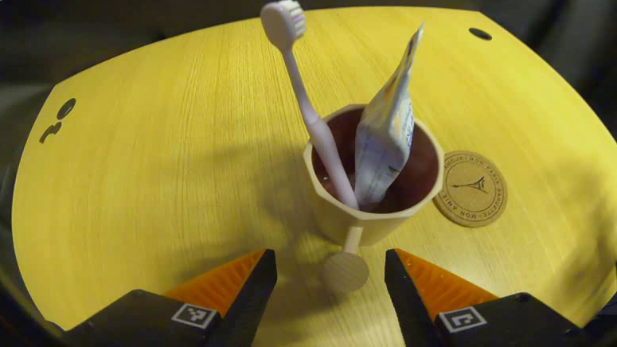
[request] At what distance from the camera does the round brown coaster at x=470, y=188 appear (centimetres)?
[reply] About 21.5 cm.
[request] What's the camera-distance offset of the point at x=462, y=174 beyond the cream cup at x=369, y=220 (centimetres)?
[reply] About 10.9 cm.
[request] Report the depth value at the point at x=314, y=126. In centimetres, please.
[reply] About 12.0 cm.
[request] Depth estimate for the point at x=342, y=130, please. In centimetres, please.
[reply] About 15.1 cm.
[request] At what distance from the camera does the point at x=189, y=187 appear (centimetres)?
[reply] About 22.7 cm.
